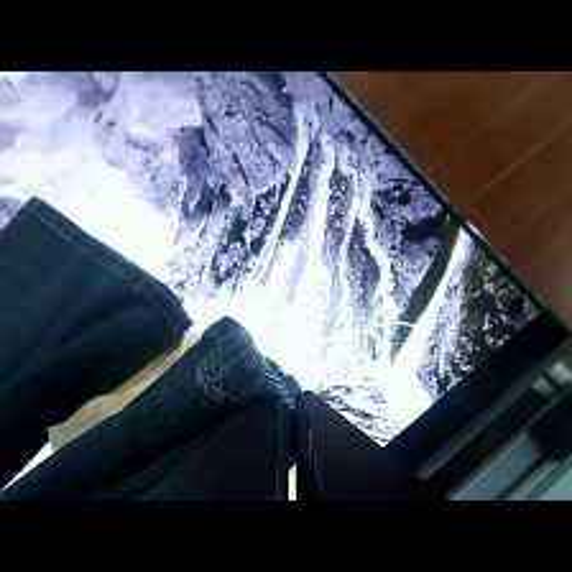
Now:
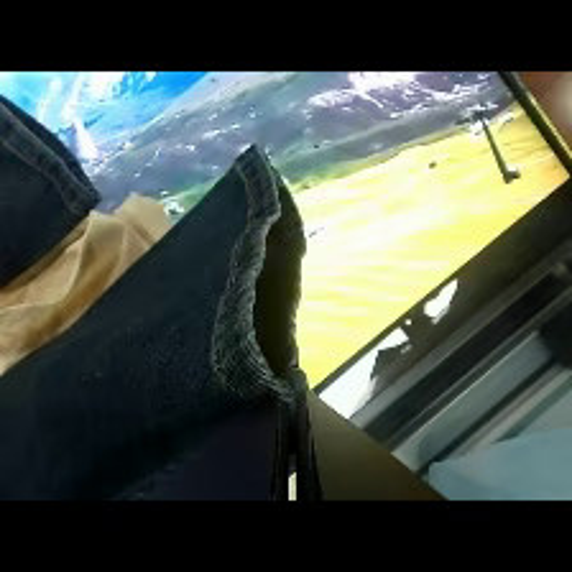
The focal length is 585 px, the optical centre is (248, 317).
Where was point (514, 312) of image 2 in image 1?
[506, 419]
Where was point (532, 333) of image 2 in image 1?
[523, 436]
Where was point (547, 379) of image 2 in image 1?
[541, 472]
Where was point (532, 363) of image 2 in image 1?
[527, 460]
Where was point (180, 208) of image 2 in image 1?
hidden
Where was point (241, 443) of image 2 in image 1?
on the gripper
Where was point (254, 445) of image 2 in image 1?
on the gripper
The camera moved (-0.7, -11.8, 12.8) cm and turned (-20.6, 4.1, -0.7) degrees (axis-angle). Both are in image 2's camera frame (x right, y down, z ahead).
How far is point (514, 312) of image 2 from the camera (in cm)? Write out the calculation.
Match in image 1: (506, 419)
Lens distortion: small
With the camera's turn undone = (506, 419) rotated by (20.6, -4.1, 0.7) degrees = (458, 209)
Parallax in y = 209 - 312 = -103 px
Pixels from centre = 209 - 317 = -108 px
Depth = (focal length * move down - pixels from centre * move ahead) / parallax = (585 * (-11.8) - (-108) * 12.8) / (-103) = (-6903 - (-1382.4)) / (-103) = -5520.6 / (-103) = 53.6 cm
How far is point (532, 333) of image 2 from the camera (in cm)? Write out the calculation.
Match in image 1: (523, 436)
Lens distortion: small
With the camera's turn undone = (523, 436) rotated by (20.6, -4.1, 0.7) degrees = (471, 226)
Parallax in y = 226 - 333 = -107 px
Pixels from centre = 226 - 317 = -91 px
Depth = (focal length * move down - pixels from centre * move ahead) / parallax = (585 * (-11.8) - (-91) * 12.8) / (-107) = (-6903 - (-1164.8)) / (-107) = -5738.2 / (-107) = 53.6 cm
